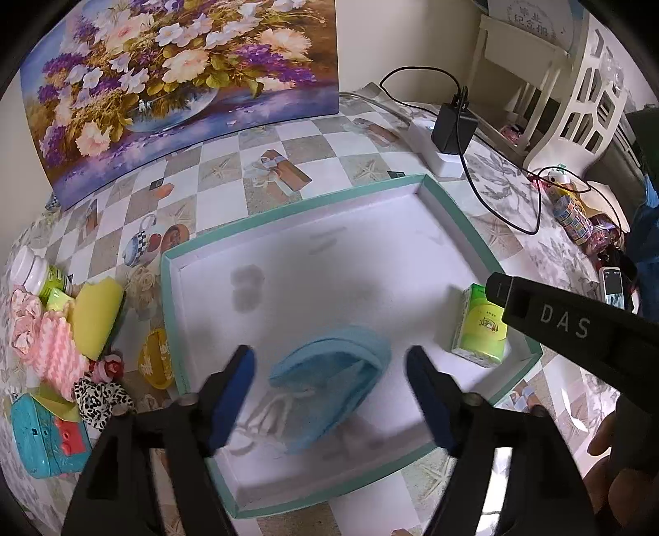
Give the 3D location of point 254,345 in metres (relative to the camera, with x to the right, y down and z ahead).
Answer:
(-0.060, 0.050, 0.195)

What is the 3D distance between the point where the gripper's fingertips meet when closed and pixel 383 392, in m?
0.083

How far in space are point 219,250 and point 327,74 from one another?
33.7cm

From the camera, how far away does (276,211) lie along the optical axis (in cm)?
22.8

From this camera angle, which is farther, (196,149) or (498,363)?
(196,149)

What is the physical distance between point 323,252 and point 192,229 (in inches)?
5.97

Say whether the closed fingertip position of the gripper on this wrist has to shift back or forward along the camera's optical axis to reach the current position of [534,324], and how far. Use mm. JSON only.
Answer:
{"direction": "back", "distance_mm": 64}

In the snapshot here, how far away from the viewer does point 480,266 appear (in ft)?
0.744

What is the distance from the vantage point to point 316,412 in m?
0.173

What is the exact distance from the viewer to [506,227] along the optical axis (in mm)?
260

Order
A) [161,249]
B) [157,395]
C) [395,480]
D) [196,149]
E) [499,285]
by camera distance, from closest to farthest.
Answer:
[499,285]
[395,480]
[157,395]
[161,249]
[196,149]

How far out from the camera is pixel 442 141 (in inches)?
10.80

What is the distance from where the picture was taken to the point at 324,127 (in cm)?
34.4

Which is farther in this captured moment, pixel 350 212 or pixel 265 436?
pixel 350 212

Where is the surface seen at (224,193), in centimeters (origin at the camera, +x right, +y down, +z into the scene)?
(-12.5, -10.8, 27.3)

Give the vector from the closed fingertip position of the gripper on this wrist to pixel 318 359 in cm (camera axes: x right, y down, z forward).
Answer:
(-0.8, 2.4, 5.9)

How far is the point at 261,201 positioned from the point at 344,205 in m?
0.093

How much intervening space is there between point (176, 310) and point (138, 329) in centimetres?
6.0

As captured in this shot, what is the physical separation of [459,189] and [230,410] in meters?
0.351

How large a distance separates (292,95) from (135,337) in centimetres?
40.5

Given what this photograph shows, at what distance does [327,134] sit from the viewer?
1.087 ft

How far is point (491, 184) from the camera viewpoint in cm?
31.0

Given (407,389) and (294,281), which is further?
(294,281)

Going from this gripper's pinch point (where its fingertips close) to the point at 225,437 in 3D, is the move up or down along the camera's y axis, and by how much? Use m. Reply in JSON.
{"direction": "down", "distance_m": 0.018}

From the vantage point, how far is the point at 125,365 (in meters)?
0.181

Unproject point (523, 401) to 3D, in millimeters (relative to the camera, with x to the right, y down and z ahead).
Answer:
(193, 116, 175)

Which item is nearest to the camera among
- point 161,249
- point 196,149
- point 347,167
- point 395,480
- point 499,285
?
point 499,285
